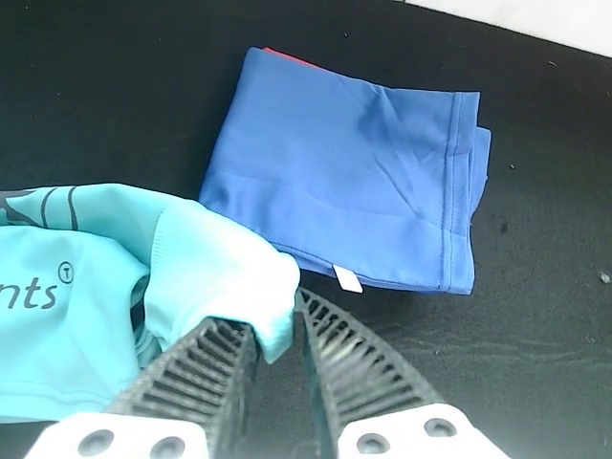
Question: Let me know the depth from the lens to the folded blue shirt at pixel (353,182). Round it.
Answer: 30 centimeters

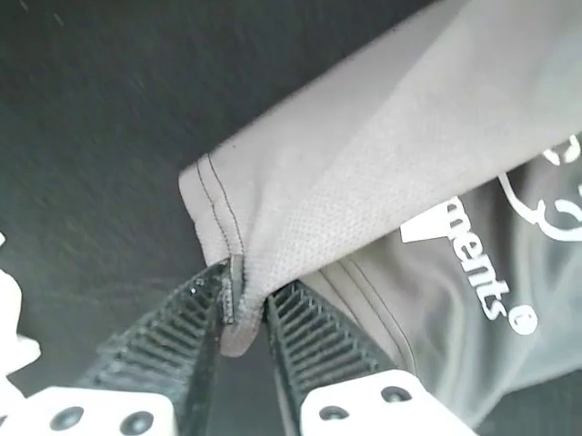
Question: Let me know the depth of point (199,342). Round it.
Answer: 9 centimeters

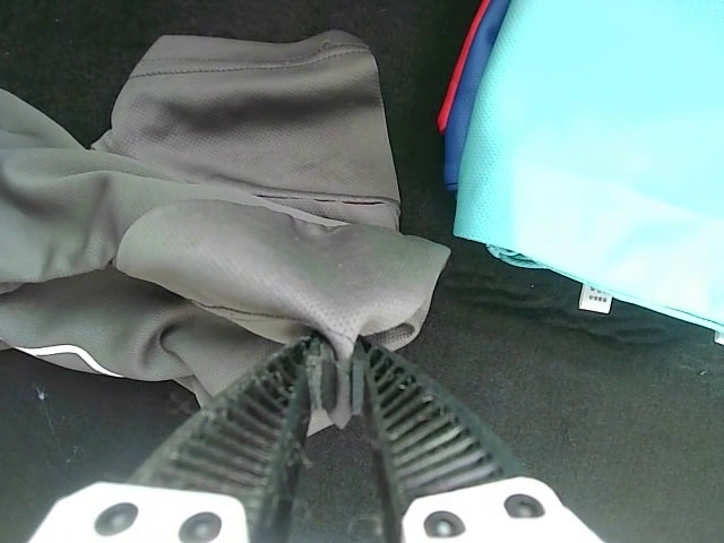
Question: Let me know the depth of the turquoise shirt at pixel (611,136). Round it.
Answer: 19 centimeters

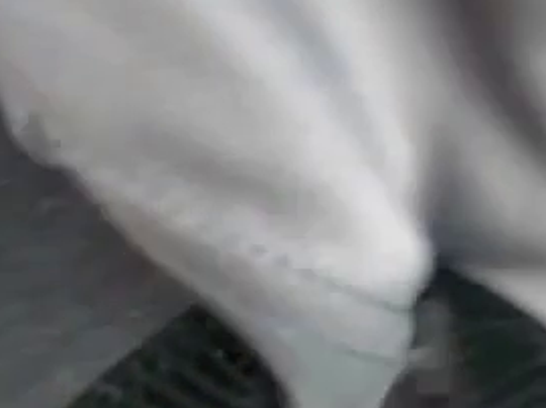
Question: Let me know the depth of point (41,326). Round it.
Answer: 14 centimeters

